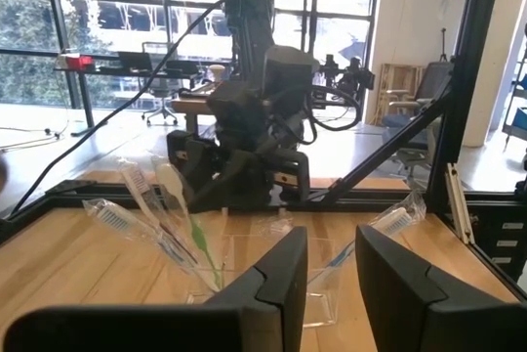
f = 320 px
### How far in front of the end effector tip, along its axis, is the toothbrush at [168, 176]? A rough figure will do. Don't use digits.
eighteen centimetres

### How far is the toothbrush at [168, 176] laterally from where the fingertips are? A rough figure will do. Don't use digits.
left by fourteen centimetres

